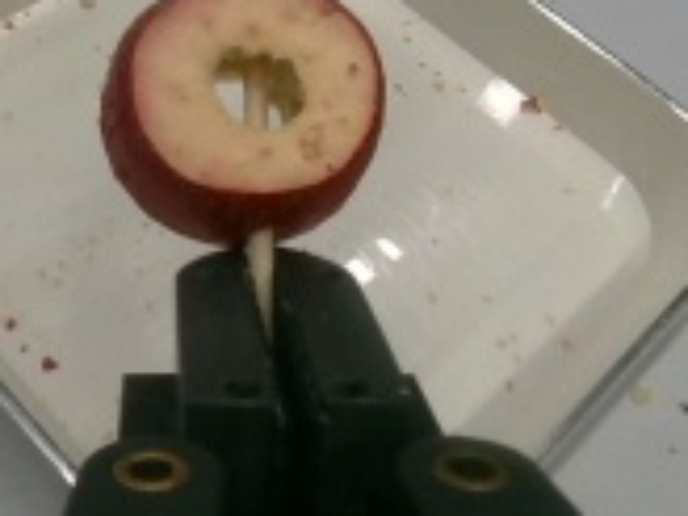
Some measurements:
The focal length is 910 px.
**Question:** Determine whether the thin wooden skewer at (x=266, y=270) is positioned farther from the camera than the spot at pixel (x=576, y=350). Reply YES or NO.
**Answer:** NO

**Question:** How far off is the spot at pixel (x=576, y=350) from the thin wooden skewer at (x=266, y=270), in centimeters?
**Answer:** 10.4 cm

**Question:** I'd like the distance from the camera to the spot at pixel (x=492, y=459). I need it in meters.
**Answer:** 0.075 m

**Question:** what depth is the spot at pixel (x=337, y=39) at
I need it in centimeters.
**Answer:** 9.7 cm

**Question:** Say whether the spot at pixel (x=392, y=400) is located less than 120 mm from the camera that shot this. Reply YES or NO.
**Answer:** YES

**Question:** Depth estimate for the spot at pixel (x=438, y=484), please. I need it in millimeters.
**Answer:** 71 mm

